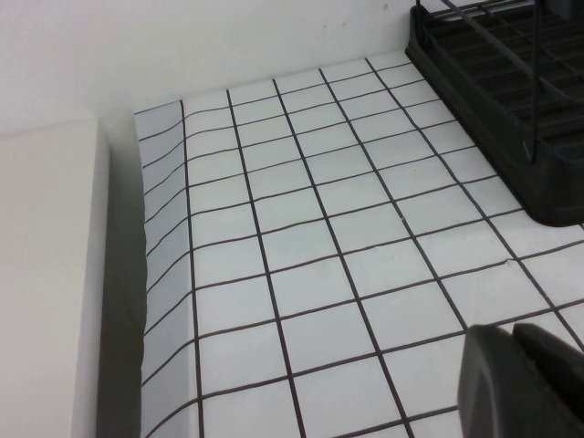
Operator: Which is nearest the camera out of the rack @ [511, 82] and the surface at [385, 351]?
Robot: The surface at [385, 351]
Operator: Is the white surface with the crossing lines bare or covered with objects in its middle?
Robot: Bare in the middle
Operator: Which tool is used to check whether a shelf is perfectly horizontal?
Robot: A spirit level
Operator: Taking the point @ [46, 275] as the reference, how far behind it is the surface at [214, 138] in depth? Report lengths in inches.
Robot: 4.1 inches
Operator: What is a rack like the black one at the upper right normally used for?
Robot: It is normally used to hold or drain things such as dishes.
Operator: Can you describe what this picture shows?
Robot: A white surface marked with black grid lines lies between a white block-like object on the left and a black rack on the right, with a dark gripper part at the lower right.
